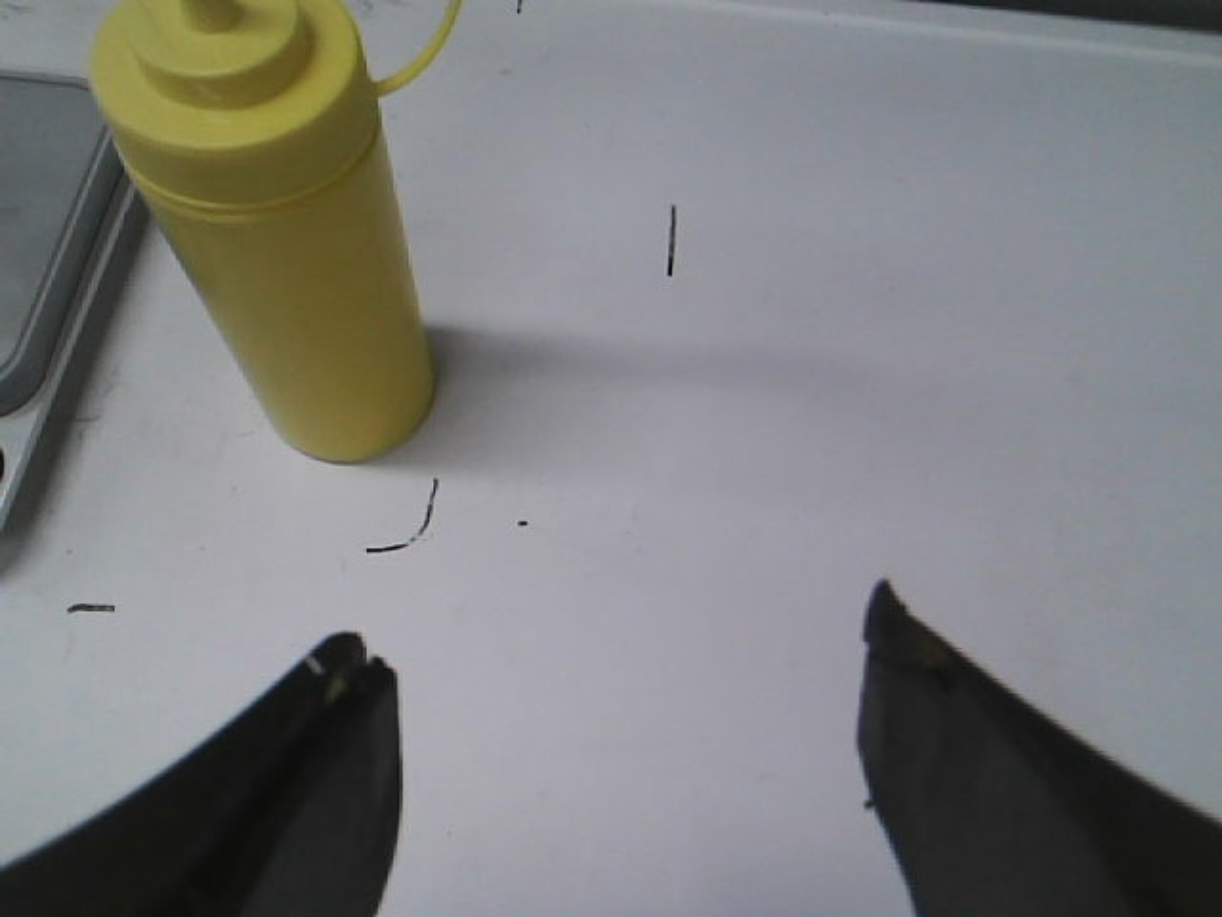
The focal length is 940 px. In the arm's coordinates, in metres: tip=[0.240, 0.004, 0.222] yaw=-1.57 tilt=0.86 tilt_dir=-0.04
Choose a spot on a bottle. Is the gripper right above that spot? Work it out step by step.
Bottle: pixel (239, 104)
Where the gripper would land: (603, 857)
Gap right in the picture ~ -0.082 m
Gap up in the picture ~ 0.140 m
Picture right, in the arm's axes = (cos(yaw), sin(yaw)) = (cos(-1.57), sin(-1.57)) = (0.001, -1.000)
Picture up, in the arm's axes = (-sin(yaw), cos(yaw)) = (1.000, 0.001)
Move = gap right * picture right + gap up * picture up = -0.082 * (0.001, -1.000) + 0.140 * (1.000, 0.001) = (0.140, 0.082) m
New position = tip + move = (0.240, 0.004) + (0.140, 0.082) = (0.380, 0.086) m
Length of the move = sqrt(0.140**2 + 0.082**2) = 0.162 m
Lined up (within 0.02 m)? 0.162 >= 0.02, so no
